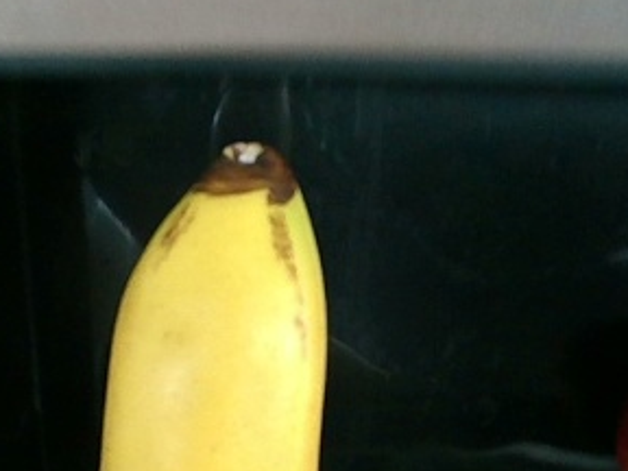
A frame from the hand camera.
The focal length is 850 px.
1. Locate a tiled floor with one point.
not in the image
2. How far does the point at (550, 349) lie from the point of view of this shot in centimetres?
28.2cm
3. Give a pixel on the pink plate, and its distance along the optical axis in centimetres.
not in frame
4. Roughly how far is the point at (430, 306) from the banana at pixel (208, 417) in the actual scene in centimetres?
16.1cm
